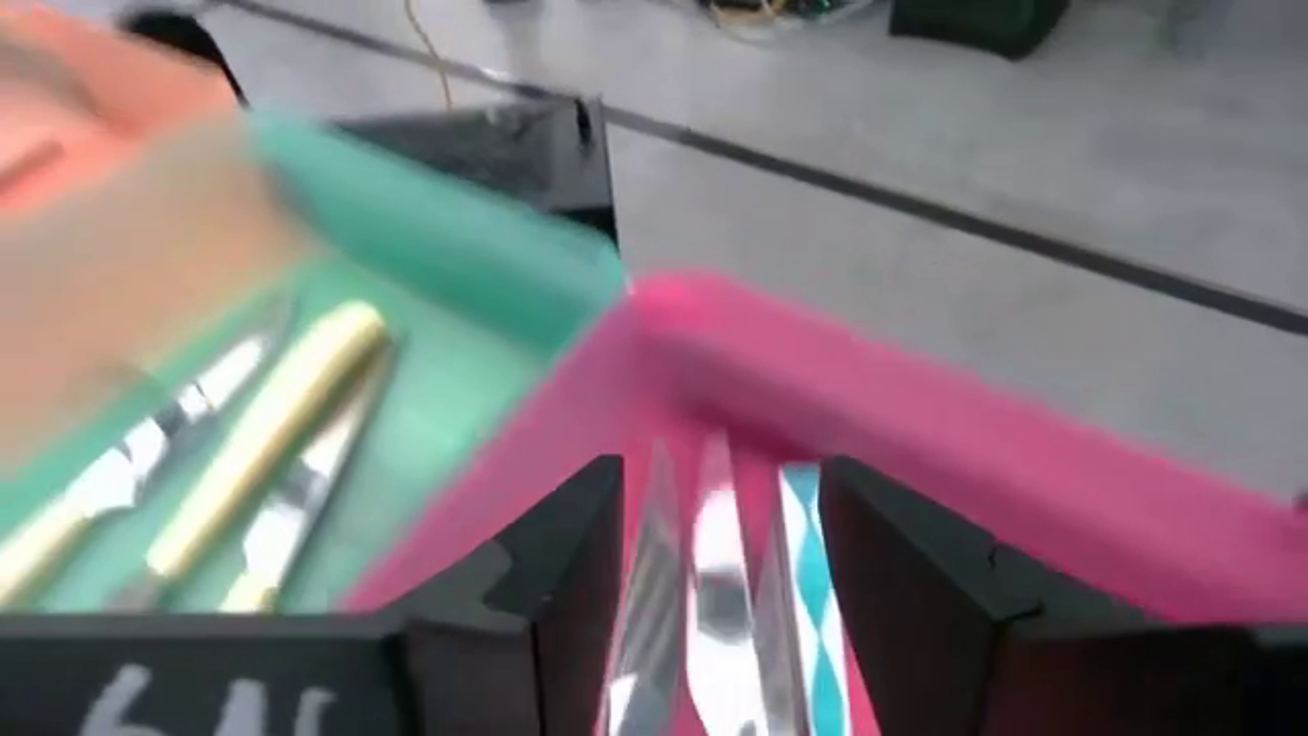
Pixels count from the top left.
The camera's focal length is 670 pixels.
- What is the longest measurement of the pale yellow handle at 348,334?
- Approx. 11.2 centimetres.
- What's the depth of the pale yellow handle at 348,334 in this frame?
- Approx. 25.5 centimetres.
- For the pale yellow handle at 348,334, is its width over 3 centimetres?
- Nope.
